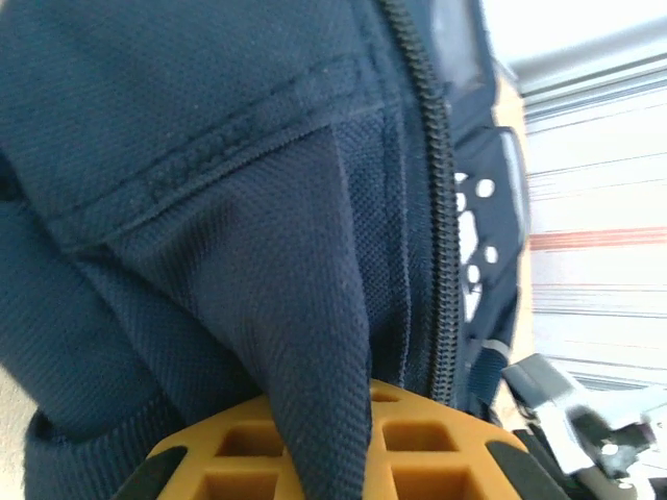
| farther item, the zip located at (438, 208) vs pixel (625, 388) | pixel (625, 388) |
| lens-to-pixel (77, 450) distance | 6.5 centimeters |
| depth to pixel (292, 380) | 5.6 centimeters |
